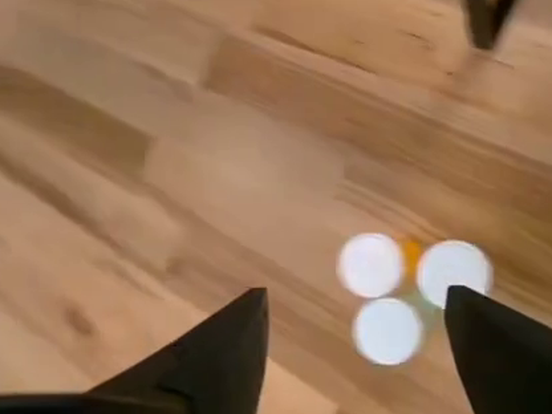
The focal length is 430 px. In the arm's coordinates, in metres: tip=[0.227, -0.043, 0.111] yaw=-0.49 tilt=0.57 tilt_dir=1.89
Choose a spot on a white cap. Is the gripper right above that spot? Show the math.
White cap: at (454, 264)
Spot straight below the gripper: (419, 281)
Error right in the picture ≈ 0.013 m
Error up in the picture ≈ 0.007 m
Picture right, in the arm's axes = (cos(yaw), sin(yaw)) = (cos(-0.49), sin(-0.49)) = (0.882, -0.471)
Picture up, in the arm's axes = (-sin(yaw), cos(yaw)) = (0.471, 0.882)
Move = error right · picture right + error up · picture up = 0.013 · (0.882, -0.471) + 0.007 · (0.471, 0.882) = (0.015, 0.000) m
Goal = tip + move = (0.227, -0.043) + (0.015, 0.000) = (0.242, -0.043) m
Length of the move = √(0.015² + 0.000²) = 0.015 m
Lined up (within 0.02 m)? 0.015 < 0.02, so yes
